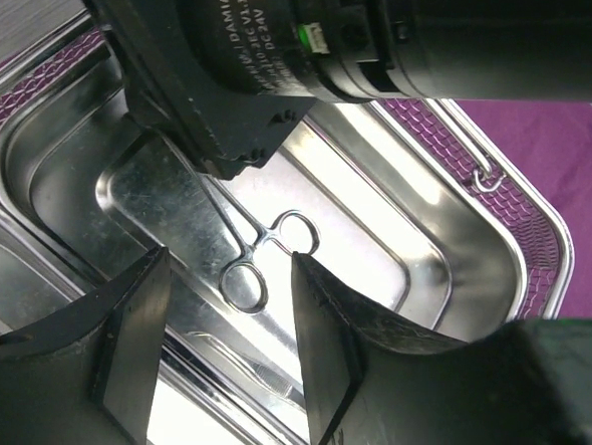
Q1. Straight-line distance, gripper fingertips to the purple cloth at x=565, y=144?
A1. 0.348 m

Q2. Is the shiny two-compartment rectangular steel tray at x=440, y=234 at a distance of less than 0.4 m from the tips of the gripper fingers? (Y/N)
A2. Y

